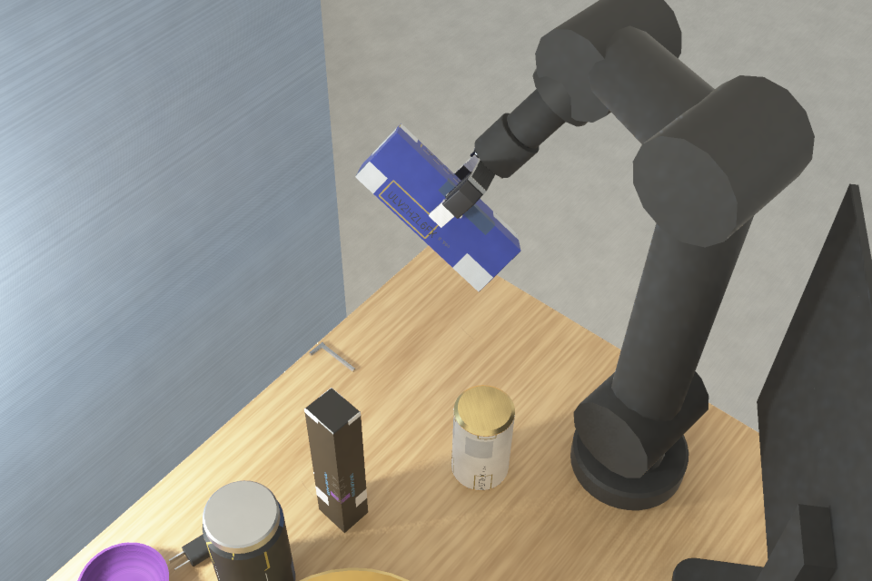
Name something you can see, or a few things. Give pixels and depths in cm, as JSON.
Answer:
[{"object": "can", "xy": [482, 437], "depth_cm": 111.2}, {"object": "hex key", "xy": [332, 354], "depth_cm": 132.0}]

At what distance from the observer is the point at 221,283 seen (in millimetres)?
1463

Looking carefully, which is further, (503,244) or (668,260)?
(503,244)

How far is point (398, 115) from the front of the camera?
264.2 centimetres

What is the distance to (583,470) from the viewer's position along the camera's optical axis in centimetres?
118.3

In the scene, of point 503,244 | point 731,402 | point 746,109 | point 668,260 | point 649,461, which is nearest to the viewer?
point 746,109

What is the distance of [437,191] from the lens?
3.817 ft

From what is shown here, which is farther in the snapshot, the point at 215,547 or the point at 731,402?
the point at 731,402

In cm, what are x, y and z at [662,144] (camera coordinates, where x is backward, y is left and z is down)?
(-82.3, -17.8, -11.4)

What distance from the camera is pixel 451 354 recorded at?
4.356ft

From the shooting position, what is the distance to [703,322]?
0.973 metres

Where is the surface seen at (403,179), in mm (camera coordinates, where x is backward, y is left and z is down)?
(-1161, 36, -123)

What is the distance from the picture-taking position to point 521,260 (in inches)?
91.62

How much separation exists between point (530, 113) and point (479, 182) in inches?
3.47

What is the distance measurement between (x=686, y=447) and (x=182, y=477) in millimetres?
579

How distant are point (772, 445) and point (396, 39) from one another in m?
2.002

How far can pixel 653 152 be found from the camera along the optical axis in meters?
0.836

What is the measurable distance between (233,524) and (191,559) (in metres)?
0.157
